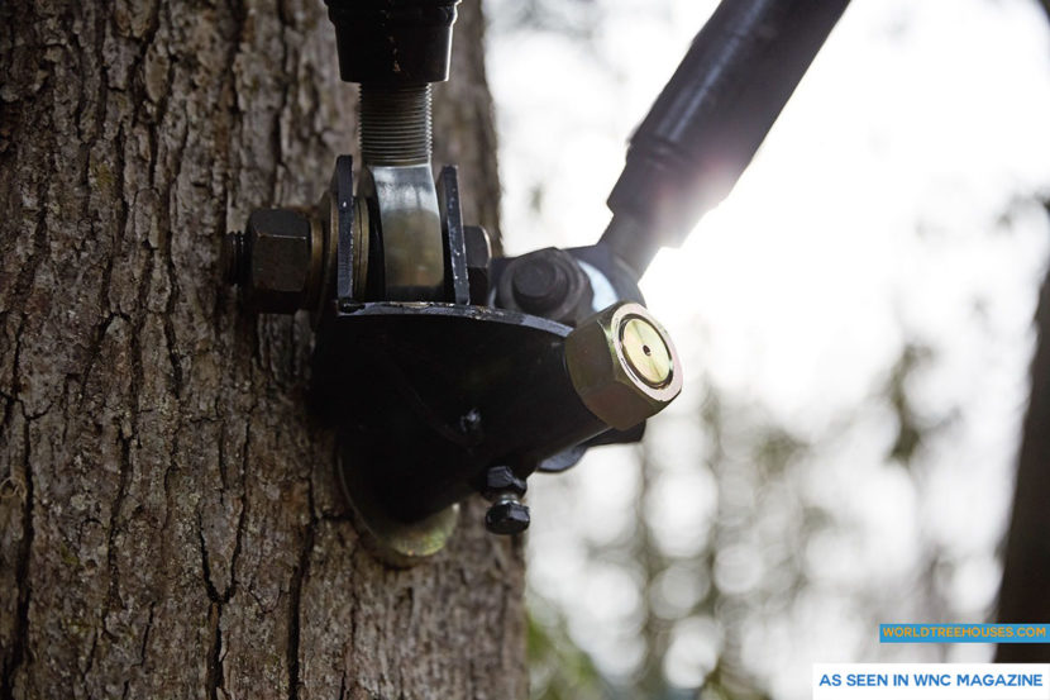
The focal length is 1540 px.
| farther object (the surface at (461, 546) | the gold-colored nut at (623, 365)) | The surface at (461, 546). |
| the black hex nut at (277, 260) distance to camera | 68.5 cm. |
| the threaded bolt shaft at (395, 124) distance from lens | 70.9 cm. |
